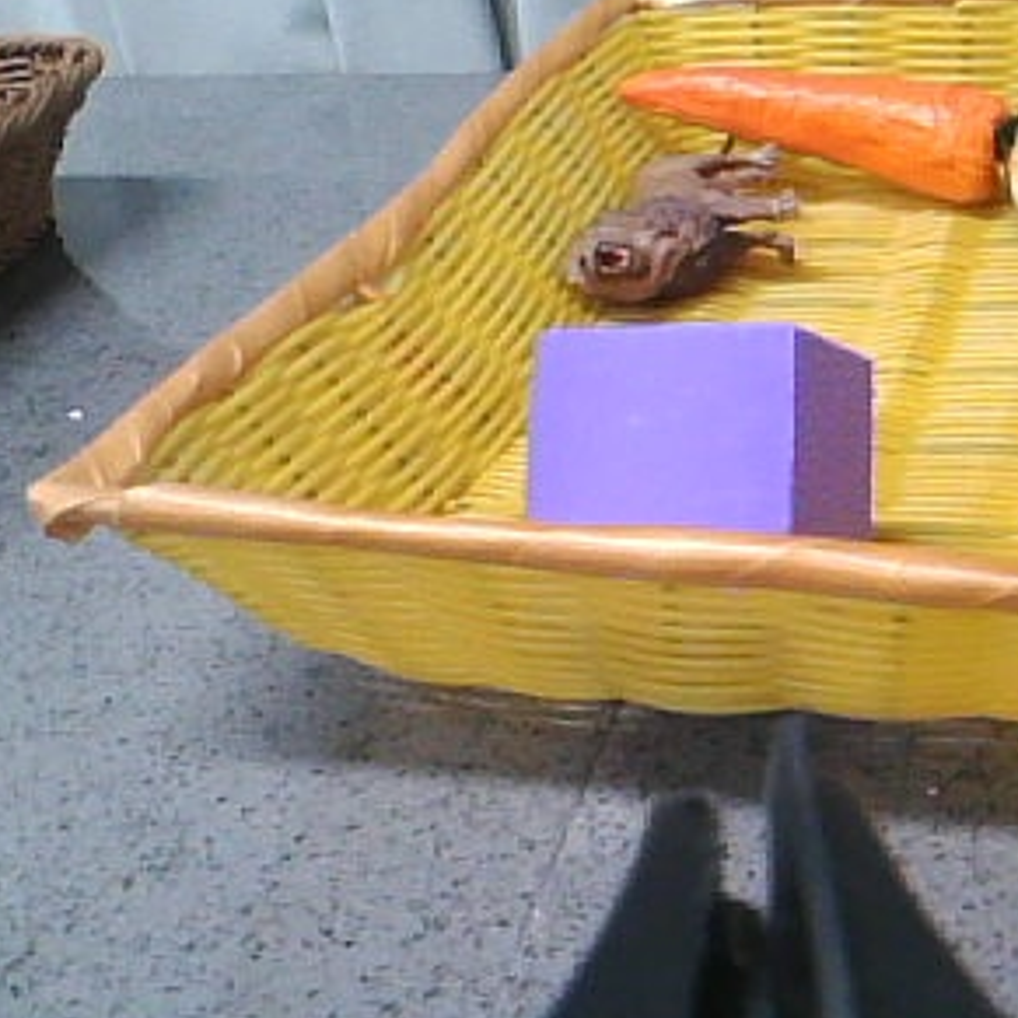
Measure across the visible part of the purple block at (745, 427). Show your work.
True span ~ 7.8 cm
Edge pixels: (531, 418), (873, 433)
Span in pixels = sqrt((873 - 531)**2 + (433 - 418)**2) = 342 px
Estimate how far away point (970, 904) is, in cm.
34.1
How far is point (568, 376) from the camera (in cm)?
35.9
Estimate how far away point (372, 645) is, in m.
0.383
